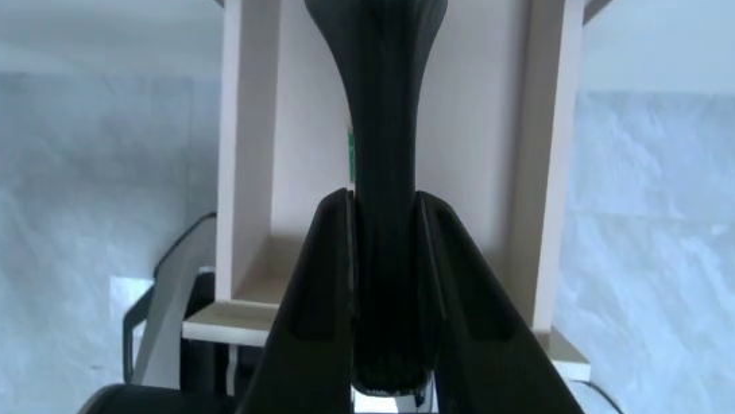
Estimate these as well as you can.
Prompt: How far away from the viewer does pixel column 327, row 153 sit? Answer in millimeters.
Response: 614 millimeters from the camera.

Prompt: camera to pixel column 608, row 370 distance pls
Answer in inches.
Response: It's about 36.8 inches away.

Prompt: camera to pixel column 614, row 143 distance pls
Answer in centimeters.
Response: Around 91.0 centimeters.

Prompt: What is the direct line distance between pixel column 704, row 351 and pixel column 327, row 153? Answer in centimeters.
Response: My estimate is 89.2 centimeters.

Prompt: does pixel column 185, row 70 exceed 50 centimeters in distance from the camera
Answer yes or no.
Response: Yes

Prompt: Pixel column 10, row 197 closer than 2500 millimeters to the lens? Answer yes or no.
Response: Yes

